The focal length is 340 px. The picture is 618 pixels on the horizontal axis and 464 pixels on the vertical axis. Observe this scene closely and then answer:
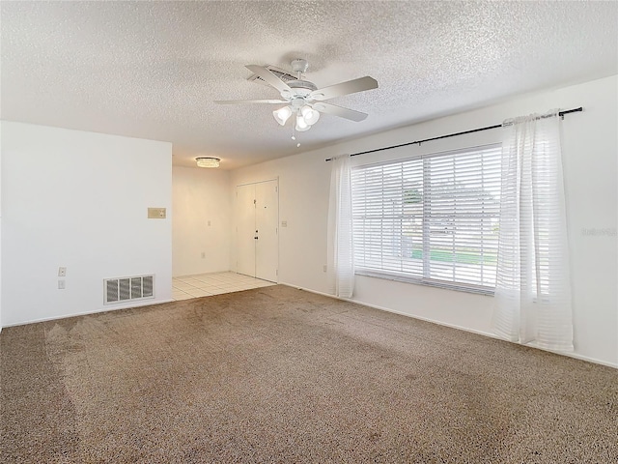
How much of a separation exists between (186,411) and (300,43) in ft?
8.11

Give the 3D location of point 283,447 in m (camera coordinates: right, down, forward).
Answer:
(-0.14, 1.17, 1.83)

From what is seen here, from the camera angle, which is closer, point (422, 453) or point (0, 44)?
point (422, 453)

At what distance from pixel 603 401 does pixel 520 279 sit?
113cm

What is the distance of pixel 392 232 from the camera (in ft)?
14.7

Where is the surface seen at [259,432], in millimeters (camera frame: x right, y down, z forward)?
(-287, 1157, 1946)

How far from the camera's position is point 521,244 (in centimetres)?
317

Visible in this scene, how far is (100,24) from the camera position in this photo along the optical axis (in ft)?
6.50

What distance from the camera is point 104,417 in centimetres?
209

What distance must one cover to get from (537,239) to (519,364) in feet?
3.70

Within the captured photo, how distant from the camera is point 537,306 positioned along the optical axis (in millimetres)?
3102

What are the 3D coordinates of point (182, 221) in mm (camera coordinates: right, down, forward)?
(-2704, -216, 7176)

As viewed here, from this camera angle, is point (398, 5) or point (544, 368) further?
point (544, 368)

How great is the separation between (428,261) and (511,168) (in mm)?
1374

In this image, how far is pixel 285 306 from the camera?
473 centimetres

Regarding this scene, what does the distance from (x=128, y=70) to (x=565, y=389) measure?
4.03 meters

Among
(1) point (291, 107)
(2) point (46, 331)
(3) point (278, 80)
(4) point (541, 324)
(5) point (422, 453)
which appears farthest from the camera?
(2) point (46, 331)

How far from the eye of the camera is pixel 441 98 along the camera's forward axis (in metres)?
3.24

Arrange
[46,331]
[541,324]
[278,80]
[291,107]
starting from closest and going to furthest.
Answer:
[278,80] → [291,107] → [541,324] → [46,331]

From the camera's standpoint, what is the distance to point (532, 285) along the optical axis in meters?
3.12

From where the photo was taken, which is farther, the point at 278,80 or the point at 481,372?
the point at 481,372

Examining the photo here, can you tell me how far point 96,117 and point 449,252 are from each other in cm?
427

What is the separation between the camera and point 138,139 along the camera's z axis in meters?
4.75
